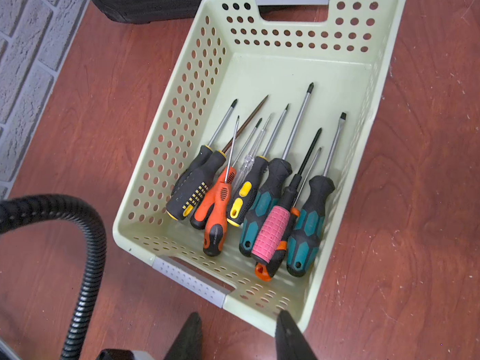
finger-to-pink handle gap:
0.14m
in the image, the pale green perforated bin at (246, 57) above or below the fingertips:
above
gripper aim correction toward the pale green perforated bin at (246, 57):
0.00m to the right, 0.11m up
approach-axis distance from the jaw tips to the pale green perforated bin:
0.32m
